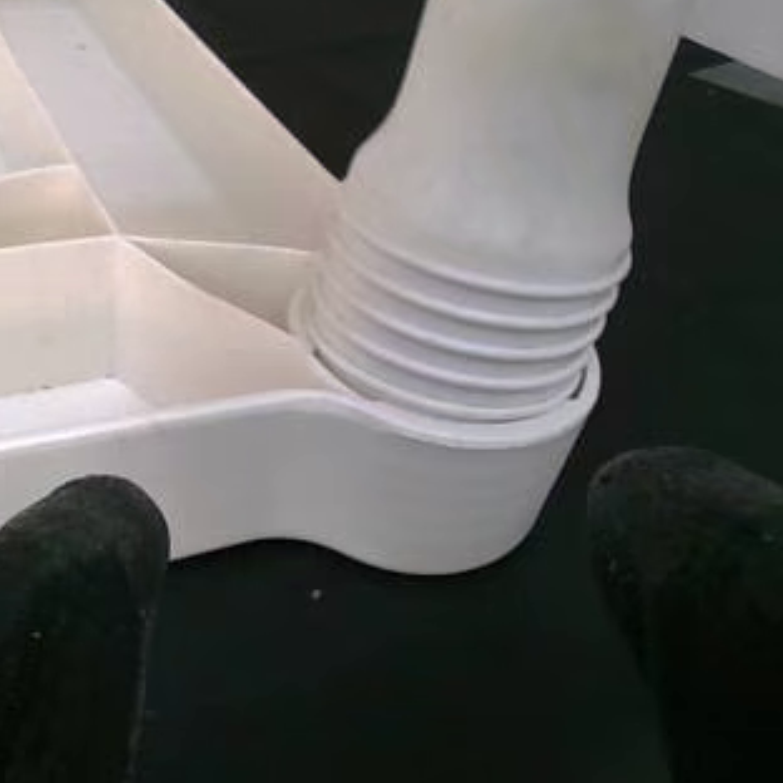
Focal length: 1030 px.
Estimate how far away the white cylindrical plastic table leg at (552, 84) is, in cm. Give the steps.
True size ≈ 3.9 cm
Edge pixels: (421, 33), (645, 121)
Size in pixels = √((645 − 421)² + (121 − 33)²) = 241 px
Depth = focal length × true size / size in pixels = 1030 × 3.9 / 241 = 16.7 cm
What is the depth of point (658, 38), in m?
0.159
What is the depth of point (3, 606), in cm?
7.3
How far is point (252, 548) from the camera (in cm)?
20.3
